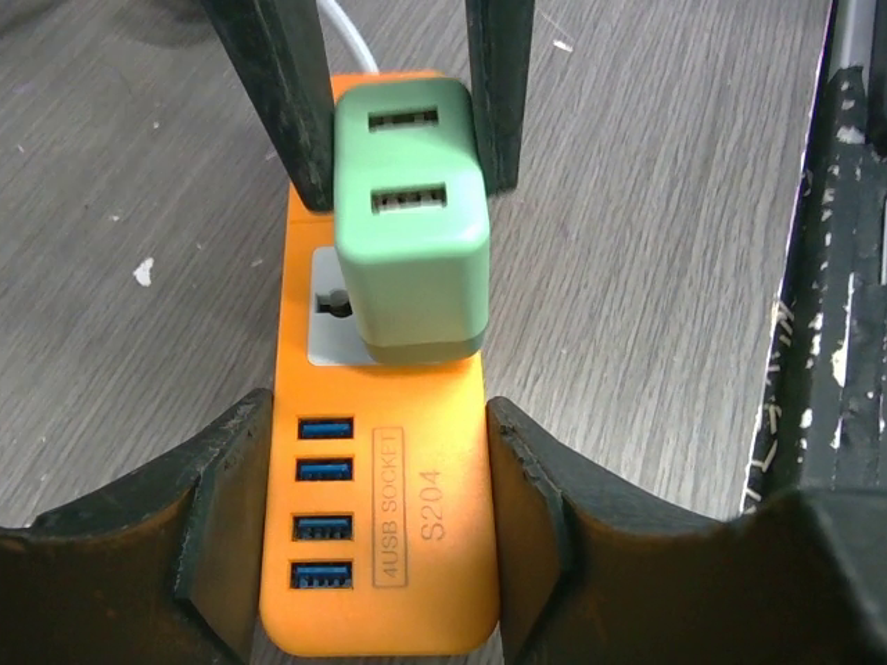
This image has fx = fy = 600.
Report the longest visible dimension of the plug at pixel (x=412, y=193). Round it. 6 centimeters.
Would the plug at pixel (x=412, y=193) go between two walls 4 centimeters apart? (yes/no) Yes.
What is the distance between the orange socket strip at pixel (x=379, y=539) and the plug at pixel (x=412, y=193), measured point to point? Round it. 7 centimeters.
